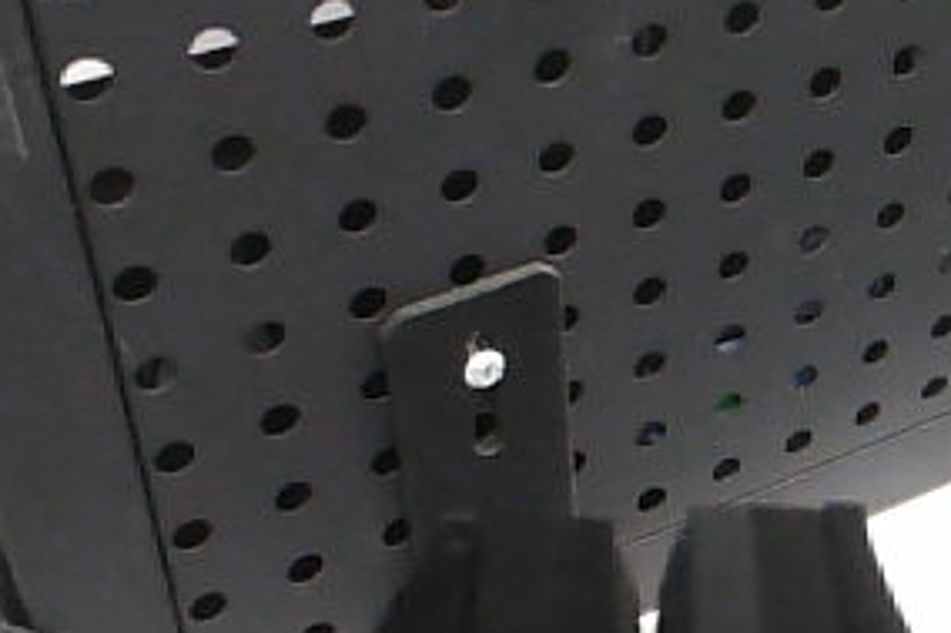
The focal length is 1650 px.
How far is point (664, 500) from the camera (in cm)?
30.2
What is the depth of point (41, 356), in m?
0.224
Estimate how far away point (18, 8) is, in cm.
19.8
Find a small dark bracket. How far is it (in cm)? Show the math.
Position in the image: (473, 353)
Endpoints: (392, 413), (565, 390)
Size in the image = √((565 − 392)² + (413 − 390)²) = 175 px
True size ≈ 2.9 cm
Depth = focal length × true size ÷ size in the image = 1650 × 2.9 ÷ 175 = 27.3 cm
